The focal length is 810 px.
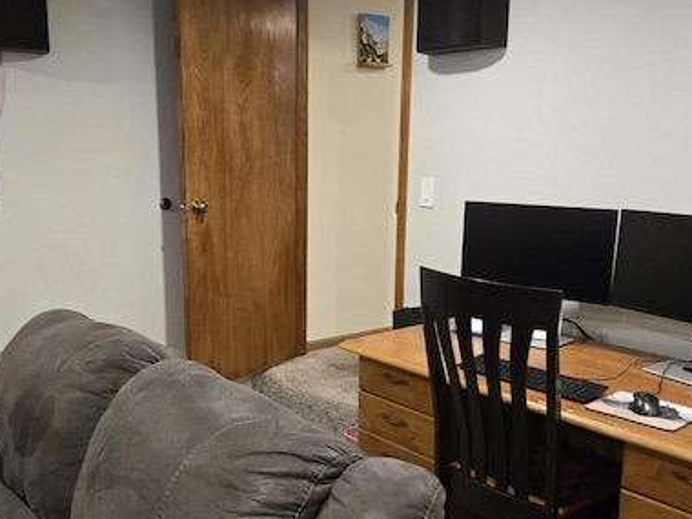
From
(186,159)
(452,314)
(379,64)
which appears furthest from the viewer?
(379,64)

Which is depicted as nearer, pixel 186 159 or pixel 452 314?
pixel 452 314

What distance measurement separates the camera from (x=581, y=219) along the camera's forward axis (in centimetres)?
272

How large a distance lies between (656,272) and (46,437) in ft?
5.98

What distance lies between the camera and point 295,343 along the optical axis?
14.6 feet

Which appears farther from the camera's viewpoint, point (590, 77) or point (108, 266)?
point (108, 266)

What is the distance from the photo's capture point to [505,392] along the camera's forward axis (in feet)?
7.53

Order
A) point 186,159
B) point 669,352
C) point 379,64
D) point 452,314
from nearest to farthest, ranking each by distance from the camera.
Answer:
1. point 452,314
2. point 669,352
3. point 186,159
4. point 379,64

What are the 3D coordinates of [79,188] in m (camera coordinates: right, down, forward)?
(-1.24, -0.33, 3.73)

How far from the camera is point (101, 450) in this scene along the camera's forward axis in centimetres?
147

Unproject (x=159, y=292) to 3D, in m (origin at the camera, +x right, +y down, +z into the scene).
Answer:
(-0.95, 0.17, 4.08)

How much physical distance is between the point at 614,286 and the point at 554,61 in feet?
3.02

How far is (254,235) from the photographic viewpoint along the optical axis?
4.13 m

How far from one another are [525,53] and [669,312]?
1.20m

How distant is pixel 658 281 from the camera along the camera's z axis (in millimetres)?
2528

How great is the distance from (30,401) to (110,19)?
248 cm

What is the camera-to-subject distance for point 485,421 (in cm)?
224

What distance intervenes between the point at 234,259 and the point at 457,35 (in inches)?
61.1

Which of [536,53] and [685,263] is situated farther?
[536,53]

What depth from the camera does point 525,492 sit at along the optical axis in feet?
7.16

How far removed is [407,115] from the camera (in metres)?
3.62

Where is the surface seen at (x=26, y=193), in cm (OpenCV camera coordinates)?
(-142, -29, 356)

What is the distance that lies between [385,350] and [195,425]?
148cm
